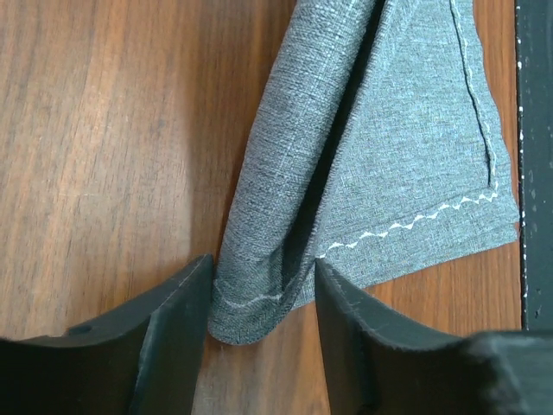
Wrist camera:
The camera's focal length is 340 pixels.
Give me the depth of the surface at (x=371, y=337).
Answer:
approximately 67 mm
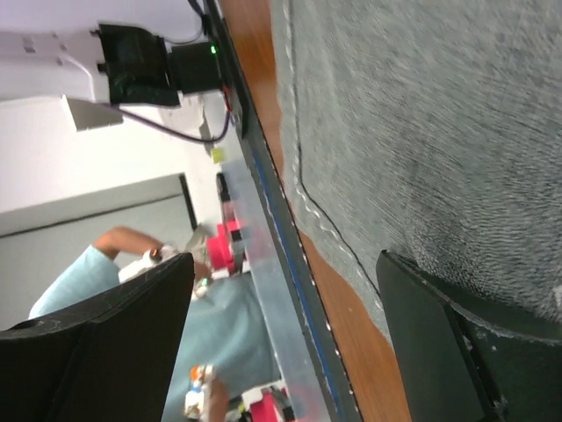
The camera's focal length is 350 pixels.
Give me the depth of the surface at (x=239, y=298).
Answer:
approximately 1112 mm
